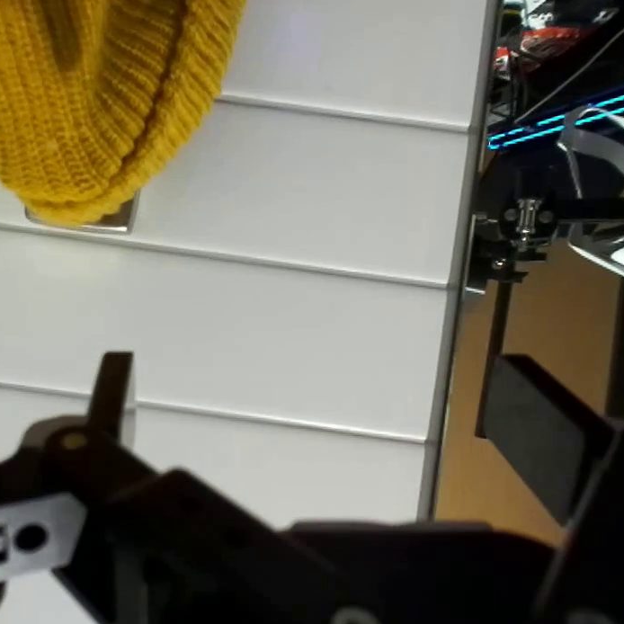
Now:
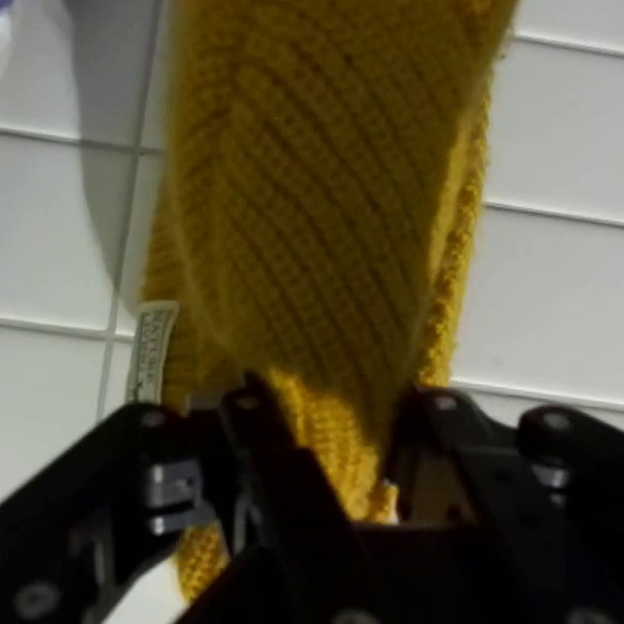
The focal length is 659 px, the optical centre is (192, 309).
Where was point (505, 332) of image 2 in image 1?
[334, 61]
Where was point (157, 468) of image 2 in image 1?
on the gripper
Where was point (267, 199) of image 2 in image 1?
out of view
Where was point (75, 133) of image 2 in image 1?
out of view
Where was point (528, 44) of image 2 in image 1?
out of view
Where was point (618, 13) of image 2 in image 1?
out of view
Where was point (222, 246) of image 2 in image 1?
out of view
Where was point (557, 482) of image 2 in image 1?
on the gripper
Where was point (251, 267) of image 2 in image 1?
out of view
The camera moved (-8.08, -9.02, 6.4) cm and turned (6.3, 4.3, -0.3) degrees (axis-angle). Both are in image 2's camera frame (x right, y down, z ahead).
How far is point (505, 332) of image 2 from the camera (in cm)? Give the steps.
Match in image 1: (334, 61)
Lens distortion: small
With the camera's turn undone = (334, 61) rotated by (-6.3, -4.3, 0.3) degrees = (280, 144)
Disparity in x = 280 − 505 = -225 px
Pixels from centre = 280 − 192 = 88 px
Depth = (focal length × move right − pixels from centre × move ahead) ÷ disparity = (659 × (-8.08) − 88 × 6.4) ÷ (-225) = (-5324.72 − 563.2) ÷ (-225) = -5887.92 ÷ (-225) = 26.2 cm
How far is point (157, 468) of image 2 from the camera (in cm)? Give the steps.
Match in image 1: it moves with the camera, so can't triangulate
Estimated depth ≈ 11.3 cm
